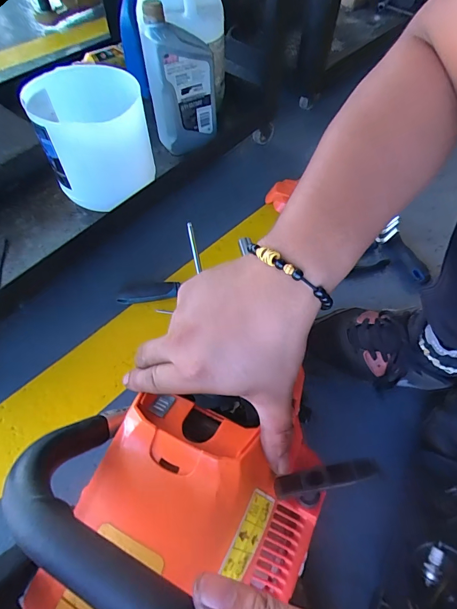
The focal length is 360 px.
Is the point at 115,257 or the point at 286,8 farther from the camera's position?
the point at 286,8

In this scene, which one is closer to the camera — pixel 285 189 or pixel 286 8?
pixel 285 189

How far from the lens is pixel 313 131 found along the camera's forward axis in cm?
86.8

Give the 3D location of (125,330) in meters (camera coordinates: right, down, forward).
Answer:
(-0.157, 0.039, 0.559)

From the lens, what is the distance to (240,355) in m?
0.231

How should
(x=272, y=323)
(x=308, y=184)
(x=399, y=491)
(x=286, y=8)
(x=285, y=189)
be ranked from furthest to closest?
(x=286, y=8) > (x=285, y=189) > (x=399, y=491) > (x=308, y=184) > (x=272, y=323)

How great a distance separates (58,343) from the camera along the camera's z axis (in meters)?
0.542

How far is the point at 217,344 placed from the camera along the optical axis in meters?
0.231

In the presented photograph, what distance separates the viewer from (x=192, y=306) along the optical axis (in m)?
0.245

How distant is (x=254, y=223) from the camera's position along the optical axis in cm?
68.4

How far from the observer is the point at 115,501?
0.821 feet

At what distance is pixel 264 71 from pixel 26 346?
0.912 m

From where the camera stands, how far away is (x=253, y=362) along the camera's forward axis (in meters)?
0.232

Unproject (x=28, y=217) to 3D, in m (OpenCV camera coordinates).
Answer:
(-0.325, -0.142, 0.594)

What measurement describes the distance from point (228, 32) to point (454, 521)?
1041mm

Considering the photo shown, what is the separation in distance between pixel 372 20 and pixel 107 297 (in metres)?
1.091

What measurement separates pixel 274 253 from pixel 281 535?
0.220 meters

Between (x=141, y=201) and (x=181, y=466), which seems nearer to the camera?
(x=181, y=466)

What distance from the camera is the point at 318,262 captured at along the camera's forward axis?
0.230 metres

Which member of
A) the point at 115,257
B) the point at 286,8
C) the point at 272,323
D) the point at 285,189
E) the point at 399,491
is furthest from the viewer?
the point at 286,8

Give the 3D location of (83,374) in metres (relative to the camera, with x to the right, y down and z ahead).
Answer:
(-0.203, 0.099, 0.516)

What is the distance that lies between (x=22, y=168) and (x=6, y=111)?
16.2 centimetres

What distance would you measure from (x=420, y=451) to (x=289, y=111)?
73.0cm
